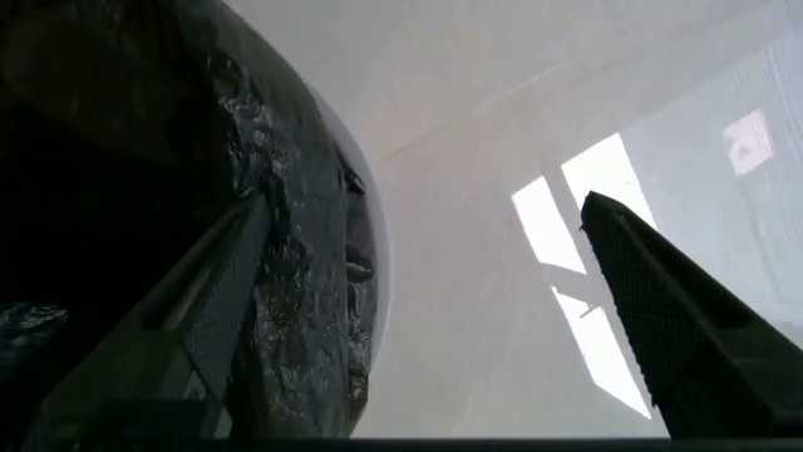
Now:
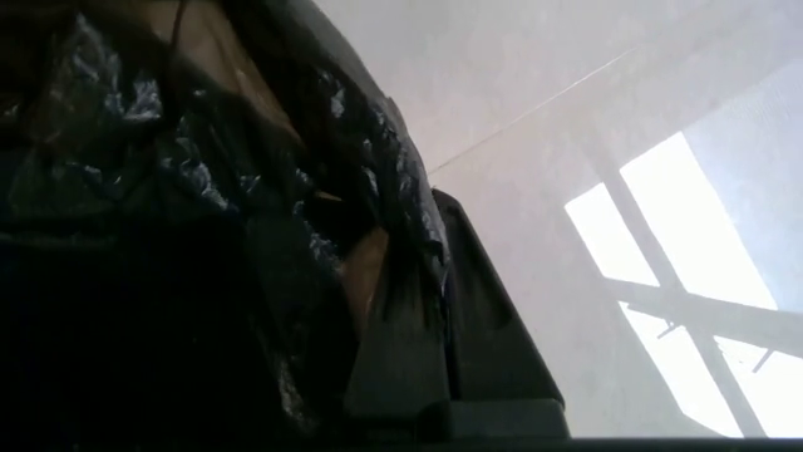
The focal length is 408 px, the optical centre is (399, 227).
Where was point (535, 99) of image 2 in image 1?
[494, 106]
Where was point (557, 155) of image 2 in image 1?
[509, 155]
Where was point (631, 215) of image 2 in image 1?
[566, 211]
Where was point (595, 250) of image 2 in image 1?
[534, 238]
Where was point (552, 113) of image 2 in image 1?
[508, 119]
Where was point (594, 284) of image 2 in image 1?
[530, 269]
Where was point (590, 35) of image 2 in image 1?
[545, 55]
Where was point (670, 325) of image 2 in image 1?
[590, 307]
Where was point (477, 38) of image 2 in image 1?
[450, 49]
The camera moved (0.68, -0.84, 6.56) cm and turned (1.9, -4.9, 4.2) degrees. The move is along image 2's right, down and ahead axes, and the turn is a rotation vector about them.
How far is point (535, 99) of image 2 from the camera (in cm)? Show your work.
In image 1: (494, 106)
Lens distortion: small
With the camera's turn undone = (494, 106) rotated by (-1.9, 4.9, -4.2) degrees = (522, 110)
Parallax in x = 522 - 535 = -13 px
Pixels from centre = 522 - 399 = 123 px
Depth = (focal length * move right - pixels from centre * move ahead) / parallax = (408 * 0.68 - 123 * 6.56) / (-13) = (277.44 - 806.88) / (-13) = -529.44 / (-13) = 40.7 cm
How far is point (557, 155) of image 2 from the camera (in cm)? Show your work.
In image 1: (509, 155)
Lens distortion: small
With the camera's turn undone = (509, 155) rotated by (-1.9, 4.9, -4.2) degrees = (541, 158)
Parallax in x = 541 - 557 = -16 px
Pixels from centre = 541 - 399 = 142 px
Depth = (focal length * move right - pixels from centre * move ahead) / parallax = (408 * 0.68 - 142 * 6.56) / (-16) = (277.44 - 931.52) / (-16) = -654.08 / (-16) = 40.9 cm
